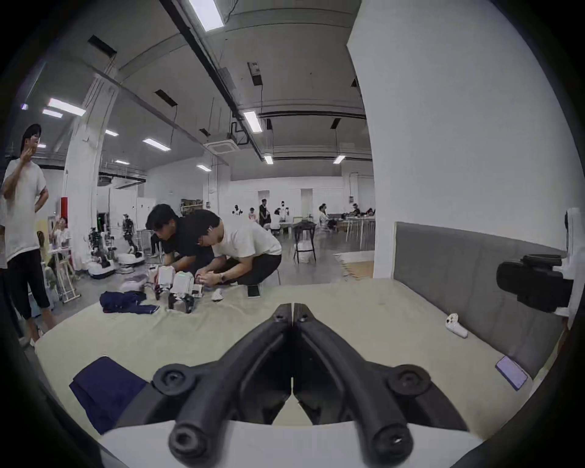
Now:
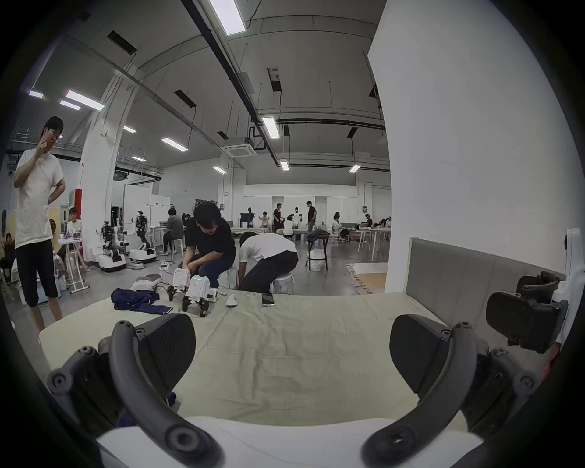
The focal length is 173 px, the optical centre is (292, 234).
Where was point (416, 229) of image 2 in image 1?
[401, 214]
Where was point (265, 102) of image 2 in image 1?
[246, 97]
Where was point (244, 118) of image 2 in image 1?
[226, 114]
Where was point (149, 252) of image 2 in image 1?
[137, 256]
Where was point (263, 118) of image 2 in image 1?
[245, 113]
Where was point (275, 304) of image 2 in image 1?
[261, 296]
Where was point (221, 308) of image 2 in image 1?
[207, 303]
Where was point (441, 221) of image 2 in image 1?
[424, 203]
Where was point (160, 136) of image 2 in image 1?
[142, 137]
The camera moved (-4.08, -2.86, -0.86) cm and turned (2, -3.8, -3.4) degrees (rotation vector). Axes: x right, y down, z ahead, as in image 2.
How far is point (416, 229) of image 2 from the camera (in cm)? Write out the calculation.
Match in image 1: (401, 214)
Lens distortion: too large to triangulate
Depth ≈ 102.3 cm
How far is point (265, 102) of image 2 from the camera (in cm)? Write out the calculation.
Match in image 1: (246, 97)
Lens distortion: too large to triangulate
Depth ≈ 507.9 cm
